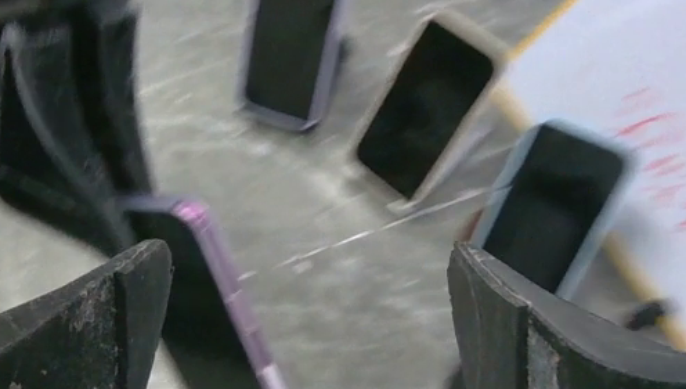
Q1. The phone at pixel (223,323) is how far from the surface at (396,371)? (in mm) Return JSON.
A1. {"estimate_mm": 223}

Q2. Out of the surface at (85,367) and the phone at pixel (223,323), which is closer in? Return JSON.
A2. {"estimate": "surface at (85,367)"}

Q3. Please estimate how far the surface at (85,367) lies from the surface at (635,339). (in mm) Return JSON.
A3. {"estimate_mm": 85}

